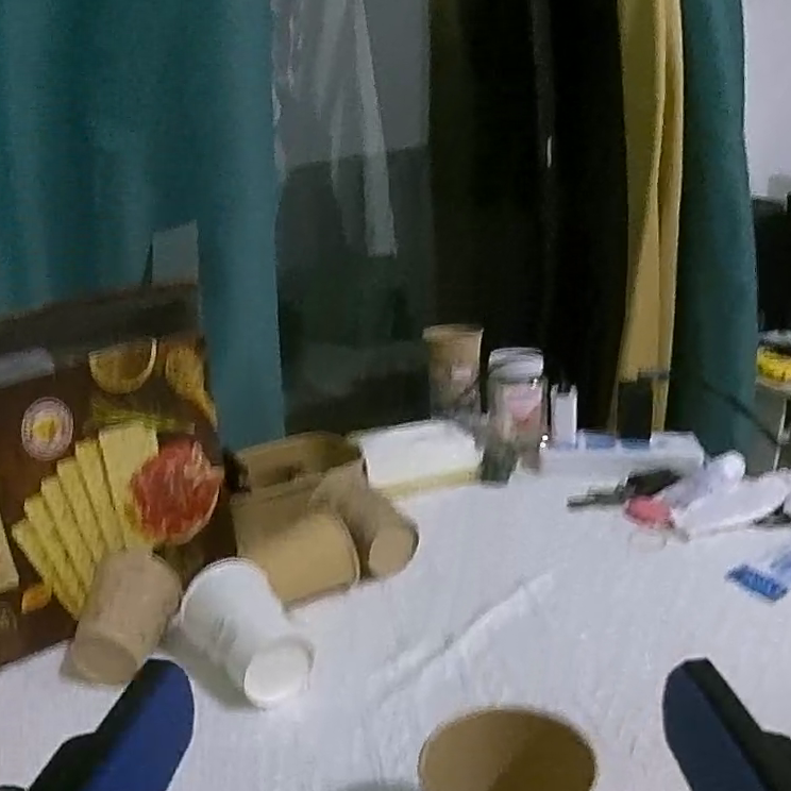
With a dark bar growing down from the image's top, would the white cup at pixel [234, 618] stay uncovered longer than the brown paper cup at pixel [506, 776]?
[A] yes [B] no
B

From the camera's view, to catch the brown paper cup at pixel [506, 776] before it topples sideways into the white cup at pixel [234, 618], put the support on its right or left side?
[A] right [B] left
B

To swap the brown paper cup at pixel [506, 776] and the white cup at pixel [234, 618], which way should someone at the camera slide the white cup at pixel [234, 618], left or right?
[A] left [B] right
B

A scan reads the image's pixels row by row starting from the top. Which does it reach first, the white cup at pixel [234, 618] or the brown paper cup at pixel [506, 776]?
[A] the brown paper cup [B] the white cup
B

